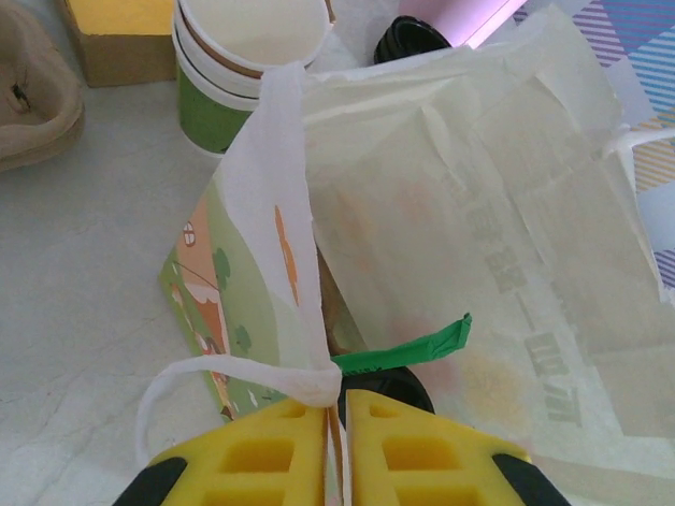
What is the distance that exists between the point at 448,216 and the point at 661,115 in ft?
1.684

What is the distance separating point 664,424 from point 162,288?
0.976ft

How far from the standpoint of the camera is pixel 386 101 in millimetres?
170

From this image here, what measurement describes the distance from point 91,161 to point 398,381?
271mm

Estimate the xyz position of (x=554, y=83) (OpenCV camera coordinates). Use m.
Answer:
(0.084, -0.066, 0.163)

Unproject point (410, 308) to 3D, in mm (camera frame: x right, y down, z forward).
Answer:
(45, 35, 263)

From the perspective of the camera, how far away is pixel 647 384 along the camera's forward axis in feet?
0.553

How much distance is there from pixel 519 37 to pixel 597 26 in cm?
54.6

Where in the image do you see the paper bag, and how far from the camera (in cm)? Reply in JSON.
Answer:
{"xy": [480, 242], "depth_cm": 21.0}

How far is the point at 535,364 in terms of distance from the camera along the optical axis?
206 millimetres

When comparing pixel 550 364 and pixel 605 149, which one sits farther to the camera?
pixel 550 364

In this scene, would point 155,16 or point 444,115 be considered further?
point 155,16

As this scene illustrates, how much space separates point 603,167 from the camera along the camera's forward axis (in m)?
0.162

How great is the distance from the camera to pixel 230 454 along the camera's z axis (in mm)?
67

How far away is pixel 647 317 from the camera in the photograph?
0.540 feet

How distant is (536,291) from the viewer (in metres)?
0.197

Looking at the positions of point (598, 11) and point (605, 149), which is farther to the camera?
point (598, 11)

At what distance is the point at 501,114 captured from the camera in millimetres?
179
